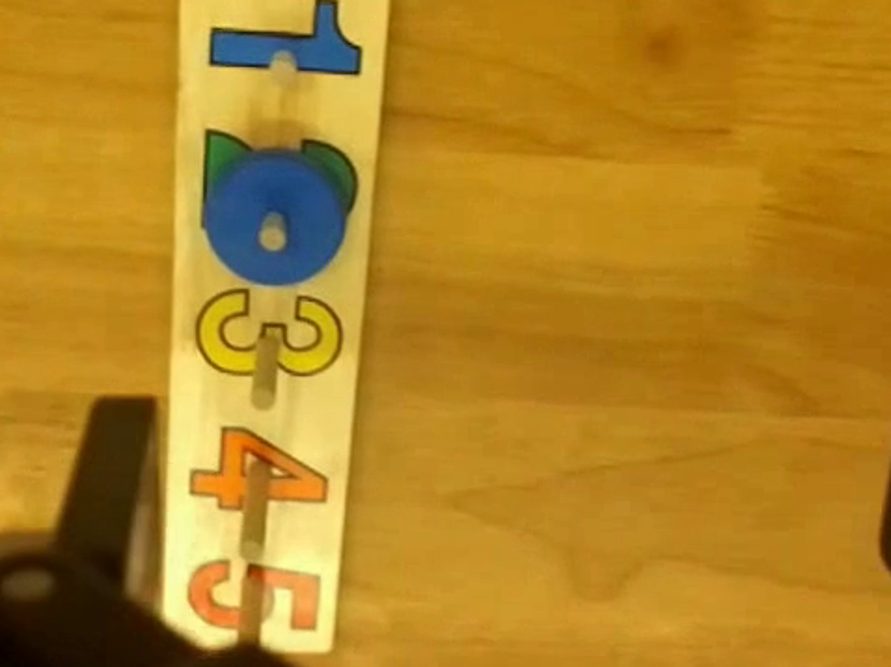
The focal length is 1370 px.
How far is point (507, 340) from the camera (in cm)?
39.5
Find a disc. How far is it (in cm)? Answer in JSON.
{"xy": [312, 218], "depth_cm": 36.0}
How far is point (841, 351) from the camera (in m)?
0.39
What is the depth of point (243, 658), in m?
0.10
